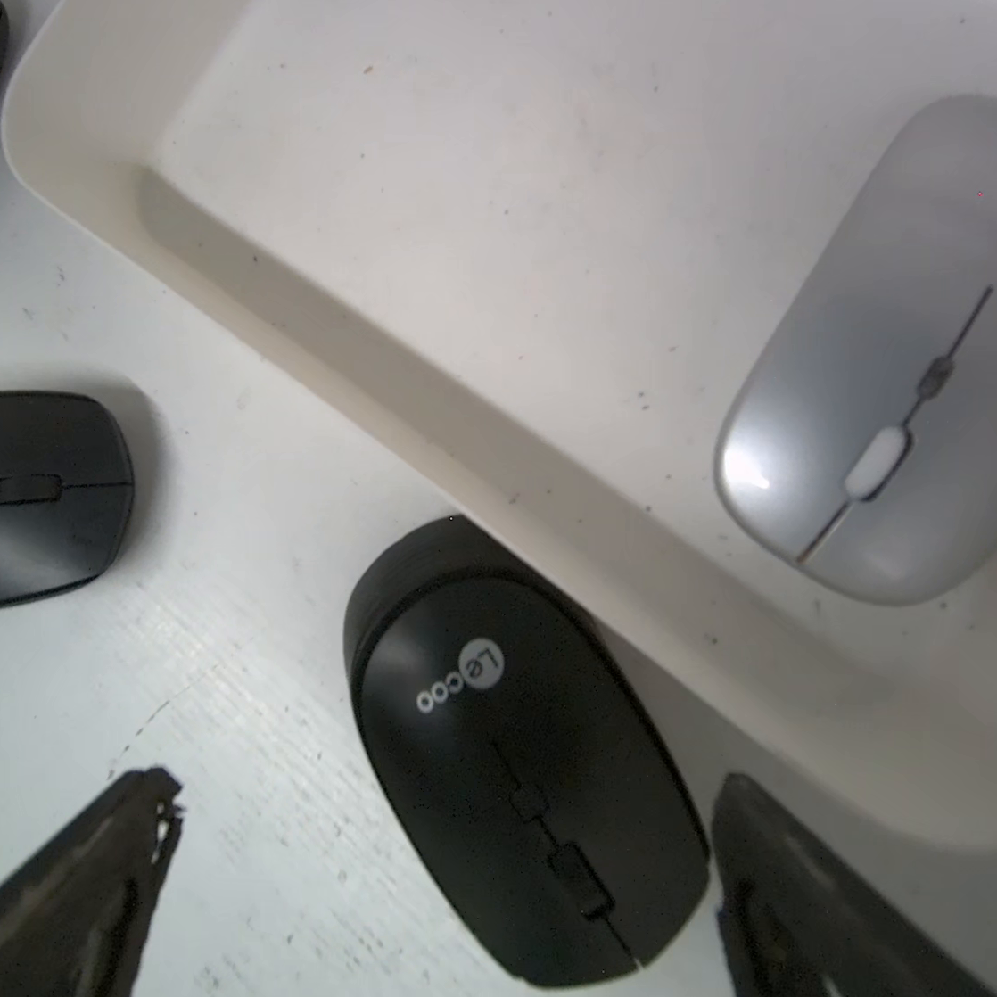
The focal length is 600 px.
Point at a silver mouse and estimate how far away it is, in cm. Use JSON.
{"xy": [918, 398], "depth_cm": 12.7}
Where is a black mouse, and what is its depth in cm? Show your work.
Location: (526, 773)
Endpoints: (401, 822), (629, 689)
Size in pixels = sqrt((629 - 401)**2 + (822 - 689)**2) = 264 px
Physical size ~ 5.4 cm
Distance = focal length * physical size / size in pixels = 600 * 5.4 / 264 = 12.3 cm
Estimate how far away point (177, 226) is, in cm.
18.8
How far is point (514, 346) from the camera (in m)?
0.16
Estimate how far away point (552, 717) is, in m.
0.12
